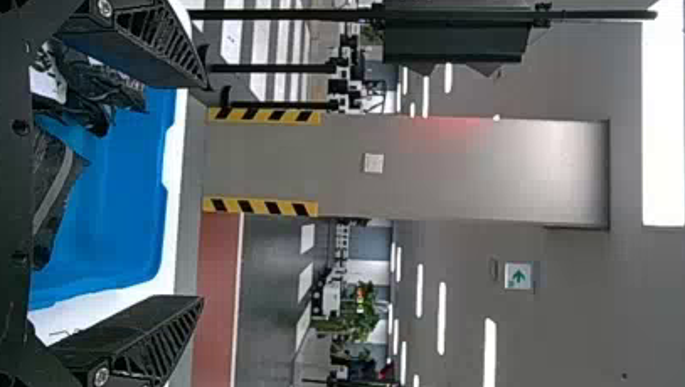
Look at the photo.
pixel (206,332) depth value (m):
2.885
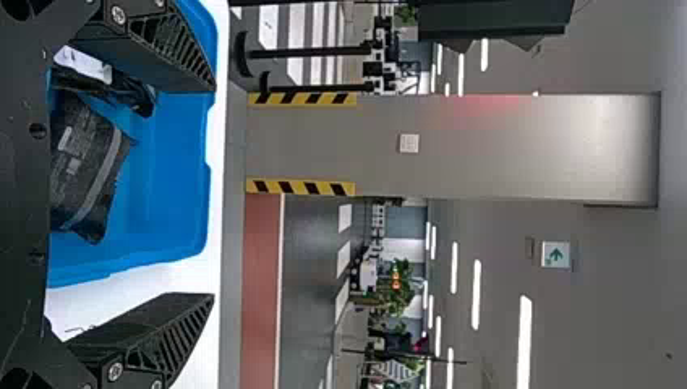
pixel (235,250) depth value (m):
2.303
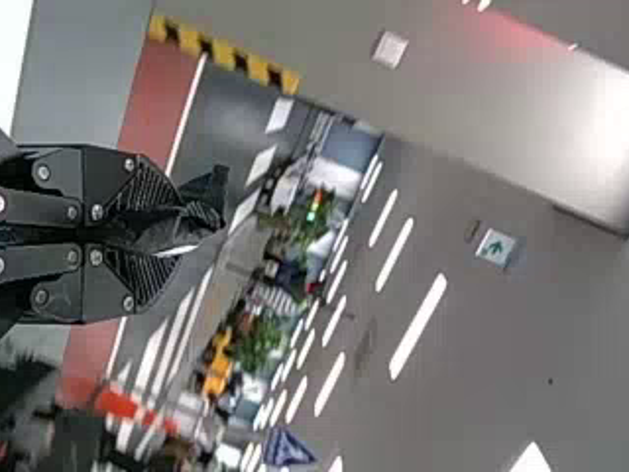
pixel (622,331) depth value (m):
1.989
